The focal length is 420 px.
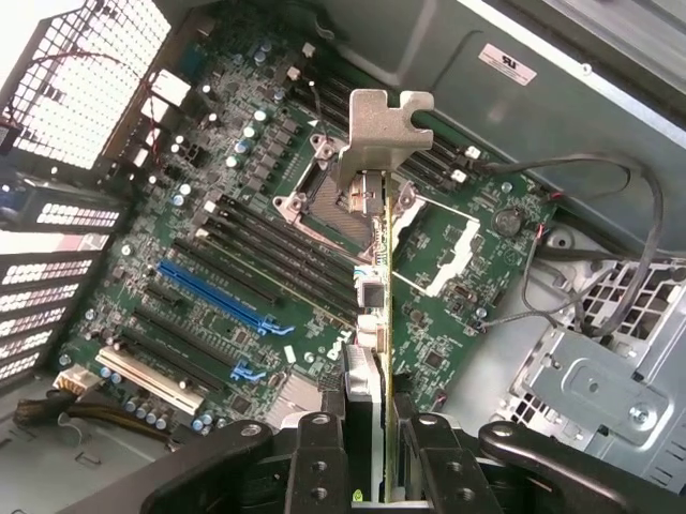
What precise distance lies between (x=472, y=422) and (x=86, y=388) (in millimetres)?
305

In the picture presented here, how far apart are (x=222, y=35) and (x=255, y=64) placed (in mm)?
33

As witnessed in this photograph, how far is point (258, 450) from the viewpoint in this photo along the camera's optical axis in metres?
0.098

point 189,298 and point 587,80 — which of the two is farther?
point 189,298

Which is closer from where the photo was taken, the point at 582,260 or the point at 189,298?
the point at 189,298

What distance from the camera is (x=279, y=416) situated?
328mm

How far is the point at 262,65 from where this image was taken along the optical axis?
0.321 meters

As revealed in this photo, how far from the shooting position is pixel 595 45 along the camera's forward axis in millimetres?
179

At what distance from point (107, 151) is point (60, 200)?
64 mm

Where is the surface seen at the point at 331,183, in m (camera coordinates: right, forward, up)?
(-0.008, 0.325, 0.060)

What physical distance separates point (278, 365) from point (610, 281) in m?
0.269

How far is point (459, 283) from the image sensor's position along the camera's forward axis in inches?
13.11

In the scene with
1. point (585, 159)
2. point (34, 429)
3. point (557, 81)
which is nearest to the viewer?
point (557, 81)

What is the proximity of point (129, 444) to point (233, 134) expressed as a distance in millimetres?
245

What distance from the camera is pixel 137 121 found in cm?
30.2

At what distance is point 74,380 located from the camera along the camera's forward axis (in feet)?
1.007

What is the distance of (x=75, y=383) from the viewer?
305 mm

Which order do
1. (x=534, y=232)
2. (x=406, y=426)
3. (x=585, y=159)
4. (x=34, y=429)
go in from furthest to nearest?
(x=534, y=232)
(x=34, y=429)
(x=585, y=159)
(x=406, y=426)

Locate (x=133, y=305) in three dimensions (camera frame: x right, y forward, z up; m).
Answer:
(-0.163, 0.329, -0.034)

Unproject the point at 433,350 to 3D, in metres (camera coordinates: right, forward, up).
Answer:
(0.073, 0.336, -0.070)

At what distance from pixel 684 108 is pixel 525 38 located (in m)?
0.076

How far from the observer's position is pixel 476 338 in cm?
33.7
